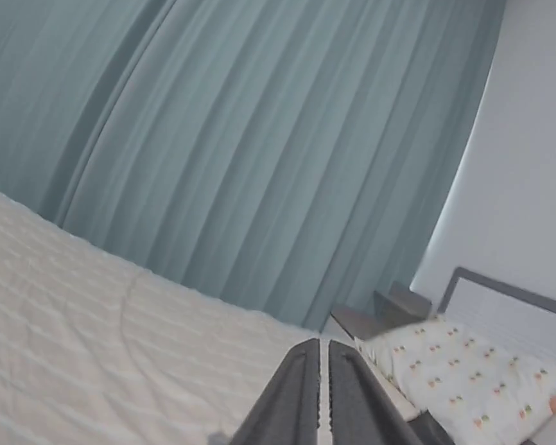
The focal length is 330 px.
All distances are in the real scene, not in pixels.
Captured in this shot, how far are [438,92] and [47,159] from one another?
1.940 m

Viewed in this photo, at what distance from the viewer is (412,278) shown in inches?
66.79

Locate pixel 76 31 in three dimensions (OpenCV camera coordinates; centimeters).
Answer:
(-93.7, -81.4, 123.1)

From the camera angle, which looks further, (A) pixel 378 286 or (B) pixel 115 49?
(A) pixel 378 286

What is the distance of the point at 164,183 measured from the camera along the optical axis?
1385 millimetres

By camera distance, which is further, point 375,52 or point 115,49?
point 375,52

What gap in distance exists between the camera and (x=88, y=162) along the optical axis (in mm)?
1317

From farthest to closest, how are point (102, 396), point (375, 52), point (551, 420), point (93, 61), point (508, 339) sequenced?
point (375, 52) > point (93, 61) > point (508, 339) > point (551, 420) > point (102, 396)

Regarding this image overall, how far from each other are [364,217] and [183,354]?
1114 millimetres

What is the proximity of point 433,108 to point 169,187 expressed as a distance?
1372 millimetres

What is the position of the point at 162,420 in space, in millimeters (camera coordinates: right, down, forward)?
(-198, 335, 518)

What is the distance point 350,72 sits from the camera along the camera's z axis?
145.5cm

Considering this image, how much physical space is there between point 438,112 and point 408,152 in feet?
0.988

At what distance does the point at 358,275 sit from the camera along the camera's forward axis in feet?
5.550

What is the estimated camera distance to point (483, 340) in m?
1.013

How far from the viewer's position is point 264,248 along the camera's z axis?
1502mm

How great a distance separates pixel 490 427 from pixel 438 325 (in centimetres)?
55.2

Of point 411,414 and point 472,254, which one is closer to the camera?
point 411,414

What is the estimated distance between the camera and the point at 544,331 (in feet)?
2.784

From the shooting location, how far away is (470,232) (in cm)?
139.6

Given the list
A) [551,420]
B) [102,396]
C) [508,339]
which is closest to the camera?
[102,396]

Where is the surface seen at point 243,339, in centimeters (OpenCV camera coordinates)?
(-10.5, 34.7, 98.2)

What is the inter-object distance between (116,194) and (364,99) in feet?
3.989
